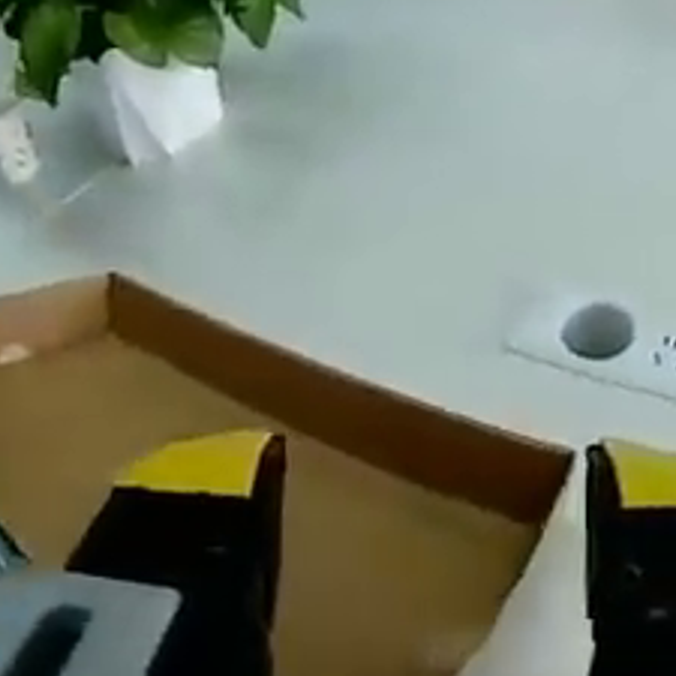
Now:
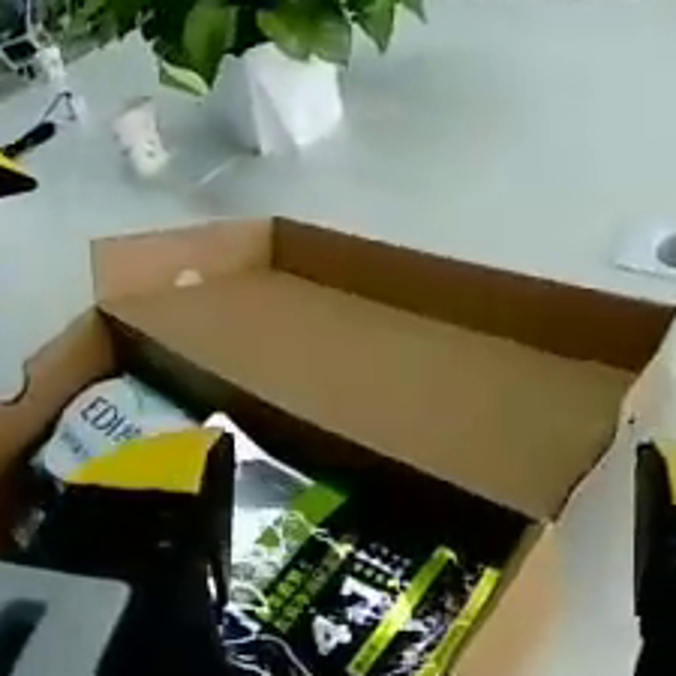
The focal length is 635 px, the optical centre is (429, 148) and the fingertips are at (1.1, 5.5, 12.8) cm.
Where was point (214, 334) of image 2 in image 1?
[25, 440]
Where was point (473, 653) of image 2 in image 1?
out of view
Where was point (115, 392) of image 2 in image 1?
out of view
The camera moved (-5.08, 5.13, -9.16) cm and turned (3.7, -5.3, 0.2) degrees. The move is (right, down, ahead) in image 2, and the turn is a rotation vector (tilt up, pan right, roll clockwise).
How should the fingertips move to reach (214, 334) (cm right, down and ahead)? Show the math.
In image 1: (25, 440)
Lens distortion: too large to triangulate
Estimated depth ≈ 31.4 cm
Right of the camera ≈ -11.4 cm
Down from the camera ≈ 9.9 cm
Offset = (right, down, depth) − fingertips = (-11.4, 9.9, 31.4) − (1.1, 5.5, 12.8) = (-12.5, 4.4, 18.6) cm
Between the fingers? no
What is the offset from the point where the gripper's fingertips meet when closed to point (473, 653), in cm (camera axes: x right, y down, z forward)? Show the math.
In image 1: out of view, so can't triangulate
Estimated depth ≈ 14.2 cm
Right of the camera ≈ 1.3 cm
Down from the camera ≈ 14.8 cm
Offset = (right, down, depth) − fingertips = (1.3, 14.8, 14.2) − (1.1, 5.5, 12.8) = (0.2, 9.3, 1.4) cm
Between the fingers? no
